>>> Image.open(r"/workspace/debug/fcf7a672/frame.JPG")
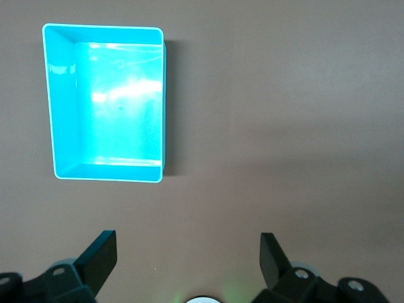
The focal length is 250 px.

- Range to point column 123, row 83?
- Point column 123, row 83 sits about 59.6 centimeters away.
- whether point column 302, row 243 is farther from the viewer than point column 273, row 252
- yes
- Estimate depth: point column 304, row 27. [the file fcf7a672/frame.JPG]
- 57.1 centimeters, roughly.
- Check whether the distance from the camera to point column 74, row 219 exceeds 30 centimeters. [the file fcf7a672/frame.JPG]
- yes
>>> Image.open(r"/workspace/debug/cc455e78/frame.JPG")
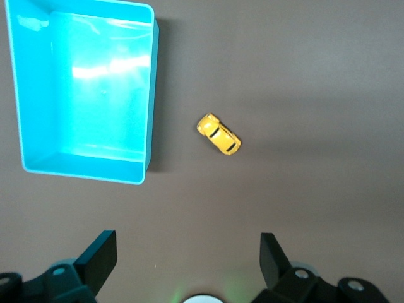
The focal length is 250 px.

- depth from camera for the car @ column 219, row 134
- The car @ column 219, row 134 sits about 52.6 centimeters away.
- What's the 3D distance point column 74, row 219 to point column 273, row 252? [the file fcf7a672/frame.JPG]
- The distance is about 68.2 centimeters.
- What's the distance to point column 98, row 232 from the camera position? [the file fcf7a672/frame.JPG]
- Maybe 67.4 centimeters.
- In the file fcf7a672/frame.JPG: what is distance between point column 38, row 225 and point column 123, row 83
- Just about 46.0 centimeters.
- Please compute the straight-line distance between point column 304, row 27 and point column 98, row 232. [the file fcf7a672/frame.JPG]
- Roughly 74.8 centimeters in a straight line.
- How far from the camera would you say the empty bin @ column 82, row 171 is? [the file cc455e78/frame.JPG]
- Close to 50.4 centimeters.
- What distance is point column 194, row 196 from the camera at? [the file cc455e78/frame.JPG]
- I'd say 60.5 centimeters.
